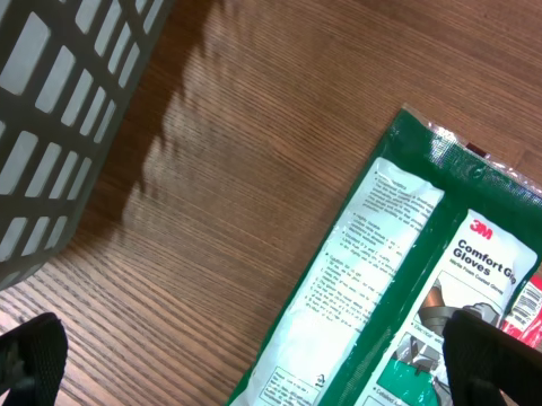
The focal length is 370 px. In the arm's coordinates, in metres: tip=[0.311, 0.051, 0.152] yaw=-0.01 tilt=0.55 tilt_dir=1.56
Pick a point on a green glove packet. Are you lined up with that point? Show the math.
Green glove packet: at (404, 281)
Spot straight below the gripper: (255, 272)
Offset right in the picture ≈ 0.100 m
Offset up in the picture ≈ -0.003 m
Picture right, in the arm's axes = (cos(yaw), sin(yaw)) = (cos(-0.01), sin(-0.01)) = (1.000, -0.010)
Picture up, in the arm's axes = (-sin(yaw), cos(yaw)) = (0.010, 1.000)
Move = offset right × picture right + offset up × picture up = 0.100 × (1.000, -0.010) + (-0.003) × (0.010, 1.000) = (0.100, -0.004) m
New position = tip + move = (0.311, 0.051) + (0.100, -0.004) = (0.411, 0.047) m
Distance to move = √(0.100² + (-0.004)²) = 0.100 m
Lined up (within 0.02 m)? 0.100 ≥ 0.02, so no
